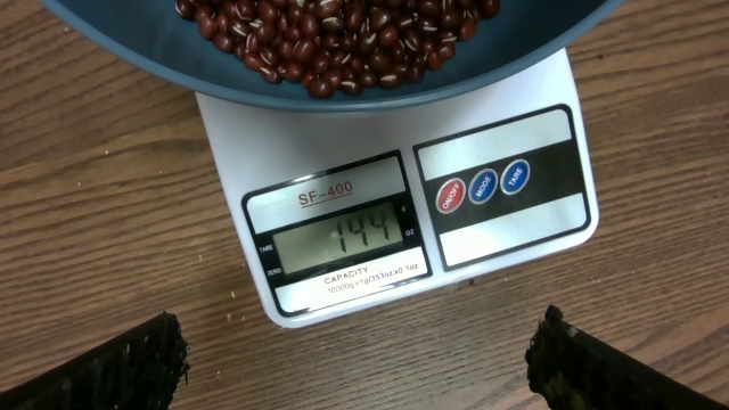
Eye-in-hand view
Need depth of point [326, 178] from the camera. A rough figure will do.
About 15 centimetres
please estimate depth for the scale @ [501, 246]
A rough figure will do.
About 16 centimetres
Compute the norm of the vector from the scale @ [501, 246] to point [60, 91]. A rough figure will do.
About 21 centimetres
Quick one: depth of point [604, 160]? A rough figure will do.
About 18 centimetres
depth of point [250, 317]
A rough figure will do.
About 17 centimetres
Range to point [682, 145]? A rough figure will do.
About 18 centimetres
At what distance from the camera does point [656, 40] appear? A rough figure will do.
About 18 centimetres
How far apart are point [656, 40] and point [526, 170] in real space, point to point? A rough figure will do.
About 10 centimetres
